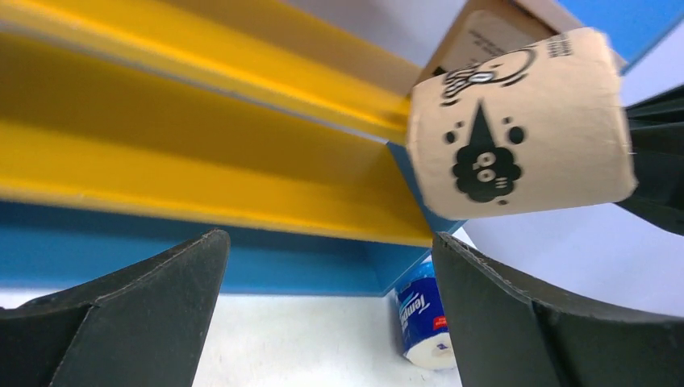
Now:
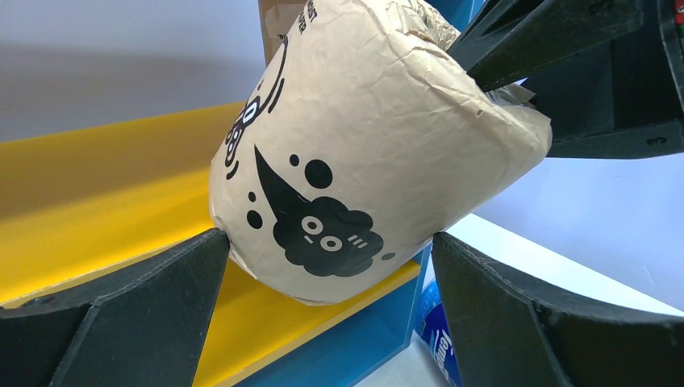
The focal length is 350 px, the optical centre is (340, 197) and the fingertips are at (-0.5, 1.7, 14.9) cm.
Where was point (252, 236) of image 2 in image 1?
[437, 145]
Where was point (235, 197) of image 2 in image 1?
[445, 119]
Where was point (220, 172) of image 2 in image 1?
[434, 97]
